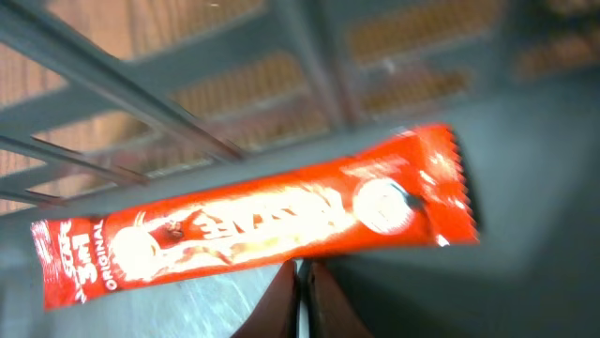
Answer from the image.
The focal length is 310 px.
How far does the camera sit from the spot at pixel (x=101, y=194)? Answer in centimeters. About 11.4 centimeters.
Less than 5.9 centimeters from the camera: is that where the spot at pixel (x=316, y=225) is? Nope.
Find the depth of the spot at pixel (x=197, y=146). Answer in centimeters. About 9.1 centimeters.
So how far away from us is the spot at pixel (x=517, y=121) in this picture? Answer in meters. About 0.083 meters.
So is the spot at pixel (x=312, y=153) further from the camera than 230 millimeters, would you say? Nope.
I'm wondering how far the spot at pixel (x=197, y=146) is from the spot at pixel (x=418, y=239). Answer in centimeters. About 6.9 centimeters.
